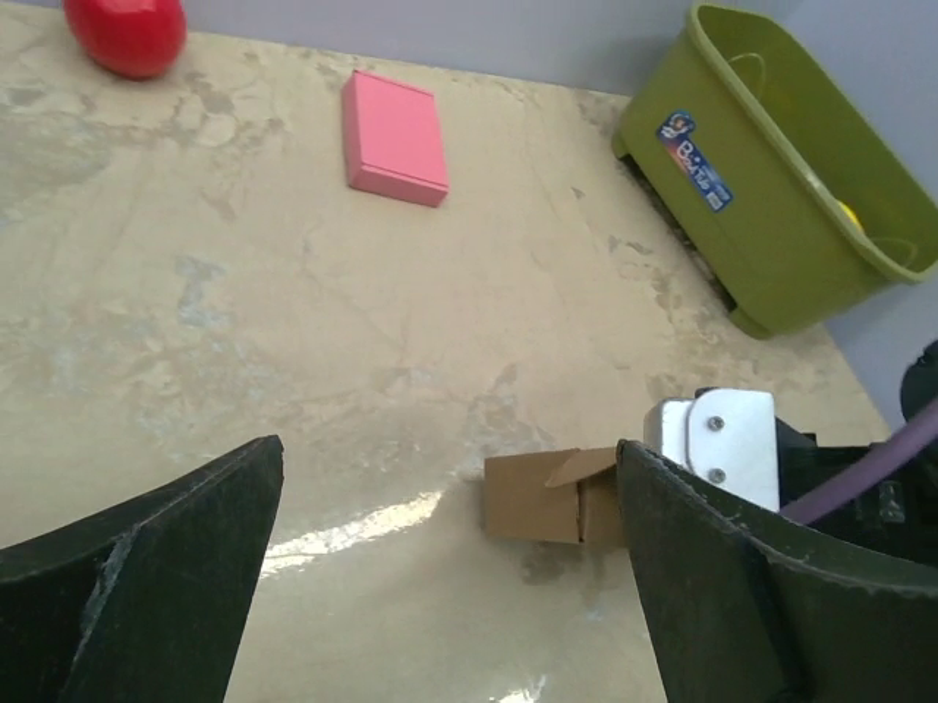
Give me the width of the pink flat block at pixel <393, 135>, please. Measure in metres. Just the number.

0.091

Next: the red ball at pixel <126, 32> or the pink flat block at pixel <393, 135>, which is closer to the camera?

red ball

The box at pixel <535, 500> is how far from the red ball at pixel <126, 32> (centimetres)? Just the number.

42.4

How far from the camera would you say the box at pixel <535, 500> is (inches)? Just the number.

13.2

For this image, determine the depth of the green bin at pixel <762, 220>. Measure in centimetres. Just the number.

59.3

